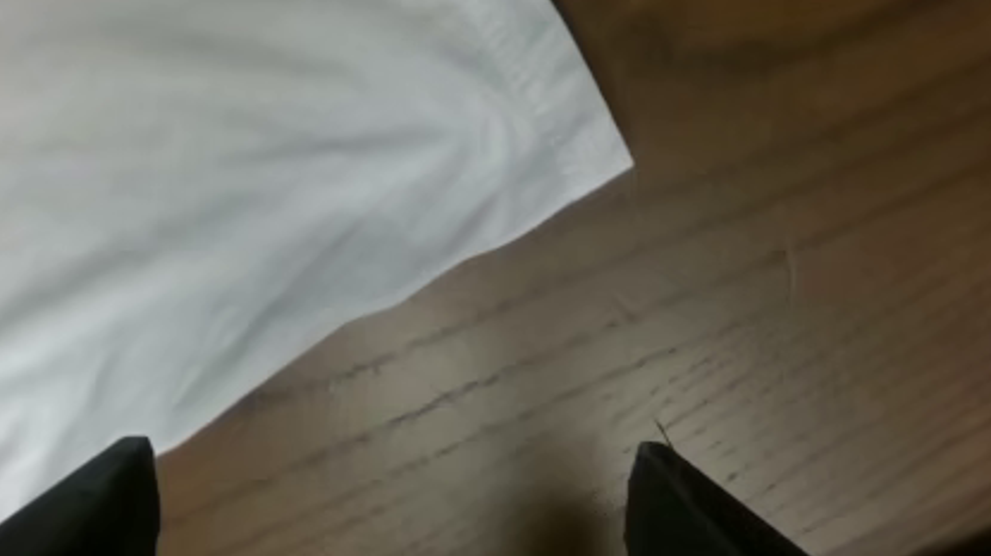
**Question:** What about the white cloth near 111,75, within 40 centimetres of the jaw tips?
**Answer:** yes

